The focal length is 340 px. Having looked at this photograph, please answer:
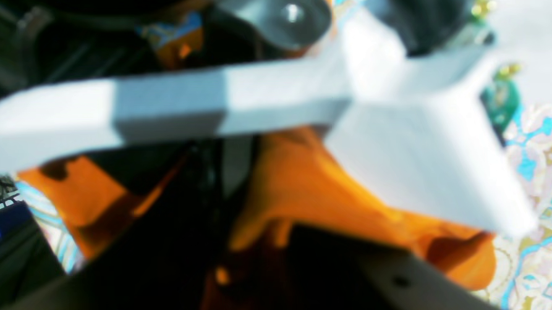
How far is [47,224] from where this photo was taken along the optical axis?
0.165 m

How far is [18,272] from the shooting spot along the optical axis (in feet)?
0.784

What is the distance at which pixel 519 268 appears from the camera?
254 millimetres

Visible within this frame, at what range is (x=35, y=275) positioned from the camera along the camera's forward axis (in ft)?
0.791

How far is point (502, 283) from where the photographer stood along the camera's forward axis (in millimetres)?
251

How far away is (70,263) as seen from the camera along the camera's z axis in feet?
0.556

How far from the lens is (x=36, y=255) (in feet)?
0.849

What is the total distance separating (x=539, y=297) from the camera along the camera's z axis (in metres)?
0.264
